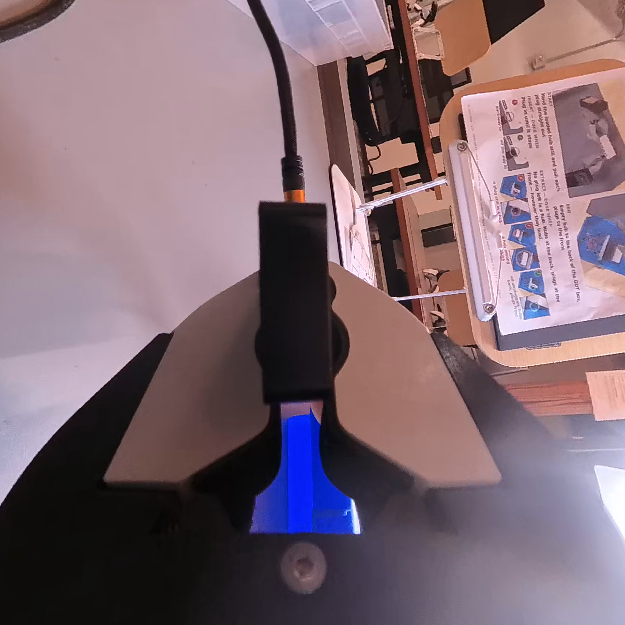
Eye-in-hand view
How far away does point (148, 121) sit from the point where this was shot (mm)?
=> Estimated at 189 millimetres.
How far away does point (397, 444) sit from the point where this was shot (mm)?
=> Estimated at 71 millimetres.
How far away does point (171, 497) sit from the point where this was shot (mm)?
=> Estimated at 63 millimetres.
How far away does point (536, 482) sit from the point where this was shot (mm)?
=> Estimated at 66 millimetres.
